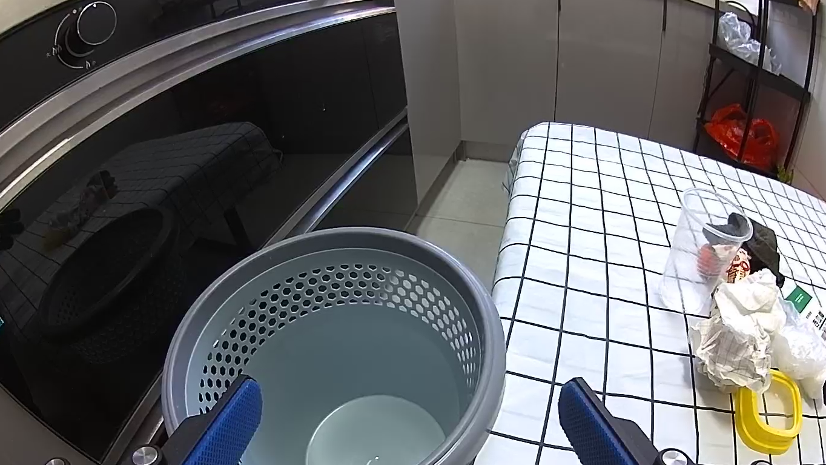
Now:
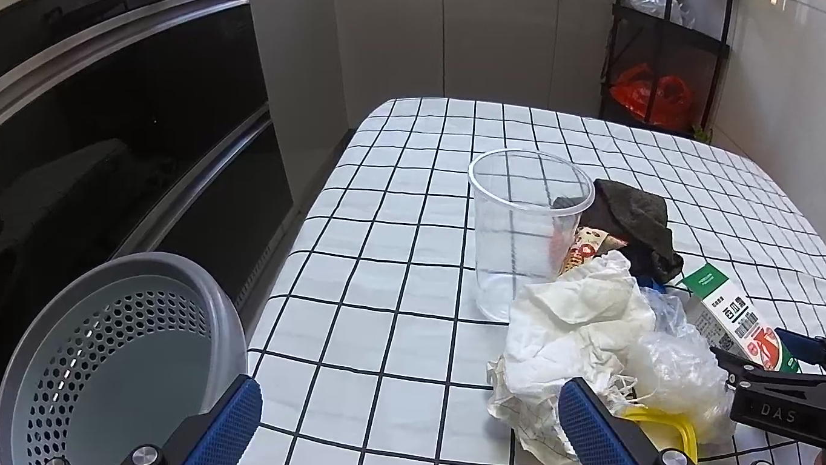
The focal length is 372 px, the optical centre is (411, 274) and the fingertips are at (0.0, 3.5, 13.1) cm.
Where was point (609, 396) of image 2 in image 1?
[764, 362]
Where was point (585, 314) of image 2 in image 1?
[754, 306]
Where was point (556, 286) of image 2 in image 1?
[737, 285]
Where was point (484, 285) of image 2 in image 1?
[661, 284]
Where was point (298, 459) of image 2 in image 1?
[557, 401]
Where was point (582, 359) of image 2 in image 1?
[755, 333]
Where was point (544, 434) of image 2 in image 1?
[739, 365]
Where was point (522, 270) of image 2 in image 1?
[682, 276]
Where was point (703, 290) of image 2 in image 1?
[799, 305]
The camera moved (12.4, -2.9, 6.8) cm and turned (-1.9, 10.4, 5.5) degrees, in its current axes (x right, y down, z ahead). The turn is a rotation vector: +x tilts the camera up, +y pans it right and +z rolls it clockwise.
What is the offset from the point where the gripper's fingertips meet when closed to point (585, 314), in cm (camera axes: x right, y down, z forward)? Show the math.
Match in image 1: (754, 306)
Lens distortion: too large to triangulate
Estimated depth ≈ 17.3 cm
Right of the camera ≈ 8.9 cm
Down from the camera ≈ 2.0 cm
Offset = (right, down, depth) - fingertips = (8.9, 2.0, 17.3) - (0.0, 3.5, 13.1) = (8.9, -1.5, 4.2) cm
Between the fingers? no
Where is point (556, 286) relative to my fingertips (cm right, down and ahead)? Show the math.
Match in image 1: (737, 285)
Lens distortion: too large to triangulate
Estimated depth ≈ 18.2 cm
Right of the camera ≈ 7.5 cm
Down from the camera ≈ 0.6 cm
Offset = (right, down, depth) - fingertips = (7.5, 0.6, 18.2) - (0.0, 3.5, 13.1) = (7.5, -2.9, 5.1) cm
Between the fingers? no
